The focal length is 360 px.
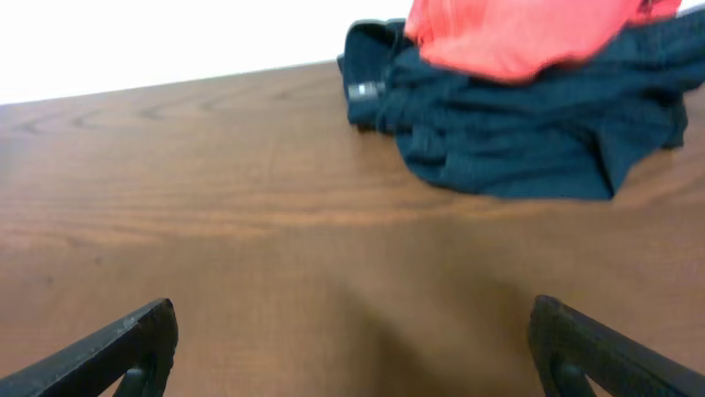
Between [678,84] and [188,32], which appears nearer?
[678,84]

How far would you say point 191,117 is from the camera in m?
0.47

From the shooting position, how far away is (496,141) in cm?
29.8

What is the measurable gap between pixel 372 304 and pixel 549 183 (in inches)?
6.86

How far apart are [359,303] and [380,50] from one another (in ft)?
0.97

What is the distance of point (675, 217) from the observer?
0.25 meters

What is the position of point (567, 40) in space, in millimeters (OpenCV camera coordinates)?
(158, -113, 256)

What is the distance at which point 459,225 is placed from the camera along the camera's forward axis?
274mm

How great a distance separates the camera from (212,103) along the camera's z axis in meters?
0.49

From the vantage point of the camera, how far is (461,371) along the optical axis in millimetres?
198

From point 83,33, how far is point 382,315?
61.8 centimetres

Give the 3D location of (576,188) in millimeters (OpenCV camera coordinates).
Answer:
(179, -7, 279)

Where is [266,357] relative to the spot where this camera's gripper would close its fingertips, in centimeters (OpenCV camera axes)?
(-5.1, 6.4, 12.4)

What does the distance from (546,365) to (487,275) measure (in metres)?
0.16

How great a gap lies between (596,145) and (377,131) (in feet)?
0.65

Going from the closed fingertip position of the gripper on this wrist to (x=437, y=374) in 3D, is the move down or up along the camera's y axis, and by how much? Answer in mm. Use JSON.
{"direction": "down", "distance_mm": 64}

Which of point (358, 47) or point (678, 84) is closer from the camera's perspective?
point (678, 84)

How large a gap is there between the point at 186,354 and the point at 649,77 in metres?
0.38

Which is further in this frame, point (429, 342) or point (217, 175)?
point (217, 175)

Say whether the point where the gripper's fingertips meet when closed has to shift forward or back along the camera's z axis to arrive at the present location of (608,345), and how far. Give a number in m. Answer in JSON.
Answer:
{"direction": "back", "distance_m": 0.027}

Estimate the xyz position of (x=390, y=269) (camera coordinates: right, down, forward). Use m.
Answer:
(0.029, 0.052, 0.254)

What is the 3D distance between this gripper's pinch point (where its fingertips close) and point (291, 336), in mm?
148

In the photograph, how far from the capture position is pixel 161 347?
0.09 meters

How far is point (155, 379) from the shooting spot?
86mm

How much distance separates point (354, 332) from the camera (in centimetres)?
22.3

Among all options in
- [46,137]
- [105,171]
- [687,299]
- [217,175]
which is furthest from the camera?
[46,137]

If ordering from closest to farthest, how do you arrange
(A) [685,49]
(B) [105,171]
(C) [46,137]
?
(A) [685,49], (B) [105,171], (C) [46,137]
